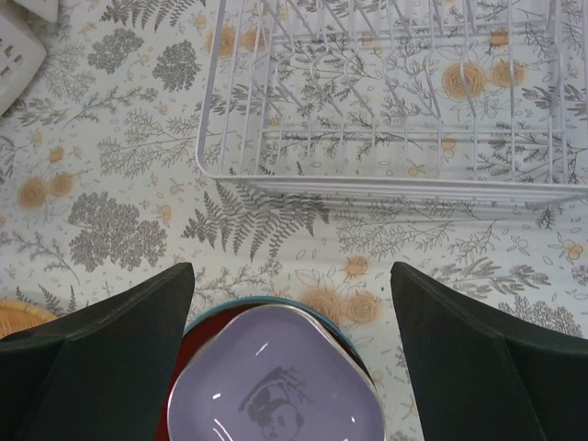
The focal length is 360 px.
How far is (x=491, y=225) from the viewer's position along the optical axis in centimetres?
32.8

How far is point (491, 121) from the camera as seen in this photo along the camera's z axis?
341 millimetres

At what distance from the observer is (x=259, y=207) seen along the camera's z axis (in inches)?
14.64

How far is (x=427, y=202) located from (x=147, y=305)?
0.966ft

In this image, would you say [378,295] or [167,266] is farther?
[167,266]

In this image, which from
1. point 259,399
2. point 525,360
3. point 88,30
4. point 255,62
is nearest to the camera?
point 525,360

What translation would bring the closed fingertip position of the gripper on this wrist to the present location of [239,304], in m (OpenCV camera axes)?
(-0.047, 0.052, 0.170)

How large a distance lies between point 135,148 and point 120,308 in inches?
14.15

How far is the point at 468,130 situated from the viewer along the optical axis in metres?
0.34

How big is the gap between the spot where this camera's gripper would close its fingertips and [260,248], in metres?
0.22

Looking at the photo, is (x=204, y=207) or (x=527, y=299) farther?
(x=204, y=207)

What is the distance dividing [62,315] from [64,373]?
400 millimetres

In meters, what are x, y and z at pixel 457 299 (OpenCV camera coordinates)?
(0.046, 0.021, 0.102)

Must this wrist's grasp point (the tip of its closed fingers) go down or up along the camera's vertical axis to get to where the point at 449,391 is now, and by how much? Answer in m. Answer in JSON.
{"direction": "down", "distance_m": 0.025}

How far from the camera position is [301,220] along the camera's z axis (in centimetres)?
36.2

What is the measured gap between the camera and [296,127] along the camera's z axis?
37.6 cm

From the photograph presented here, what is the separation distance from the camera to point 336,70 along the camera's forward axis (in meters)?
0.38

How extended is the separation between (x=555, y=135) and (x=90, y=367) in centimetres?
39.6

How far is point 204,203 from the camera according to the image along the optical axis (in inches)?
15.11

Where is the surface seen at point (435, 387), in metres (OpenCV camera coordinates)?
(0.041, 0.047, 0.103)

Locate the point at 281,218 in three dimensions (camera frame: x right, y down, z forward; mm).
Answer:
(-13, -6, 366)

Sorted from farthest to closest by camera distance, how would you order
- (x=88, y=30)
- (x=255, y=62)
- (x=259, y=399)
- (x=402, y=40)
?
1. (x=88, y=30)
2. (x=255, y=62)
3. (x=402, y=40)
4. (x=259, y=399)

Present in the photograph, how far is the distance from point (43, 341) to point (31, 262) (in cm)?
43.1

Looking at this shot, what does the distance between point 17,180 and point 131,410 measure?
46.0 centimetres

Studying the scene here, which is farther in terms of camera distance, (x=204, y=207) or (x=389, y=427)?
(x=204, y=207)

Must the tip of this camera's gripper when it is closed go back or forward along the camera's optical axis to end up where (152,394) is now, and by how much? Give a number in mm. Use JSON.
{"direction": "back", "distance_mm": 41}

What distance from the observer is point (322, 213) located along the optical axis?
1.178 ft
